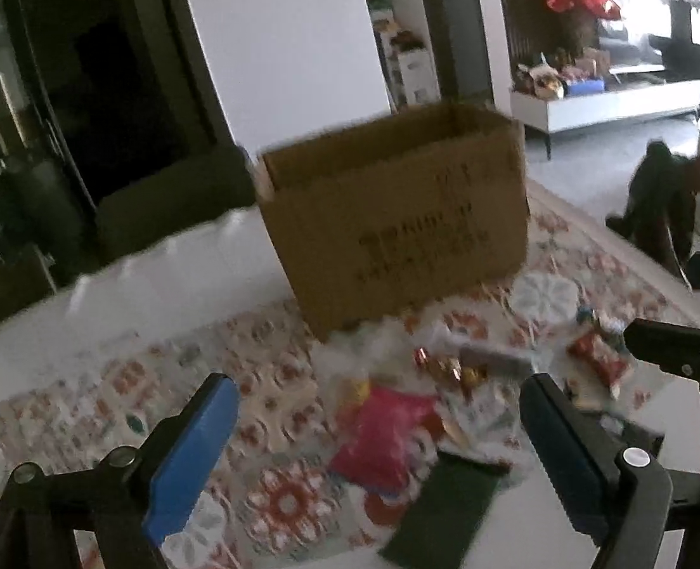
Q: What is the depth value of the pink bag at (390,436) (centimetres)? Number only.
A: 25.7
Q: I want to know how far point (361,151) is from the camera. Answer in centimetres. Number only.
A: 41.8
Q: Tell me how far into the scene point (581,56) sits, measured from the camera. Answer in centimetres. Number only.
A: 194.4
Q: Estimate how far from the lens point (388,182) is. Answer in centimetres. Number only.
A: 29.3
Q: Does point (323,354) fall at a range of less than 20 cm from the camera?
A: Nope.
